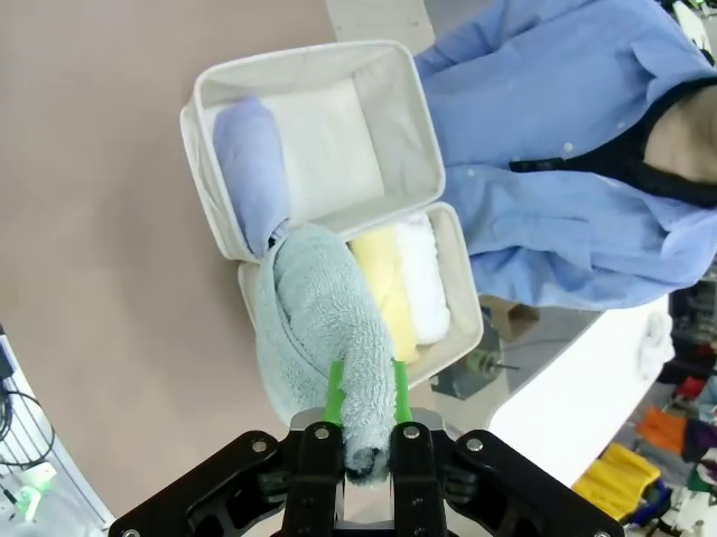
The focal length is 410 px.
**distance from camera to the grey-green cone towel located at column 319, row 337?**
0.160 m

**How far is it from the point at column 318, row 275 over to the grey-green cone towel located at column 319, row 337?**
0.033 m

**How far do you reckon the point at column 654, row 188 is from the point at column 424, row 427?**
0.447 m

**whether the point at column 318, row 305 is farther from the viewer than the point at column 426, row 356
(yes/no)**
no

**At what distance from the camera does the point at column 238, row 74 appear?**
0.400 m

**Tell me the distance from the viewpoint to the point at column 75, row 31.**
0.377 m

